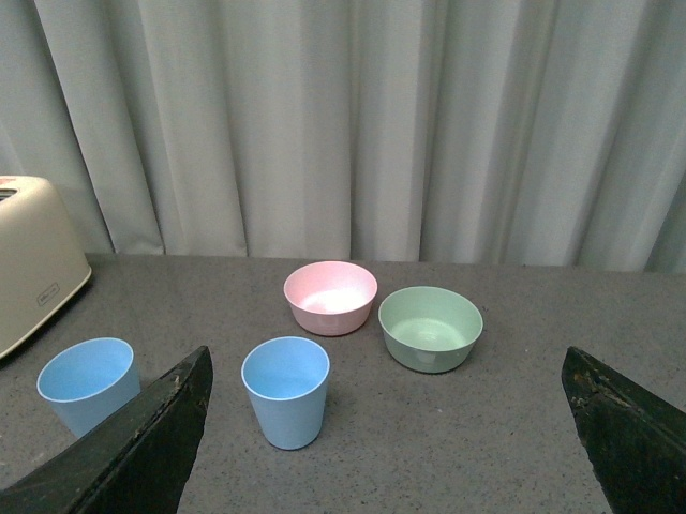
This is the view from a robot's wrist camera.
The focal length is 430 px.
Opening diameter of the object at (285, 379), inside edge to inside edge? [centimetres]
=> Roughly 7.1 cm
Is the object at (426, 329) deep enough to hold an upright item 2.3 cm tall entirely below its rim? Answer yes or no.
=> Yes
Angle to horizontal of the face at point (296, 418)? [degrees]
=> Roughly 81 degrees
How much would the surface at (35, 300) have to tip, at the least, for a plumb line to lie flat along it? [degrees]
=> Roughly 2 degrees
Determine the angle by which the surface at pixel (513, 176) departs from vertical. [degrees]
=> Roughly 1 degree
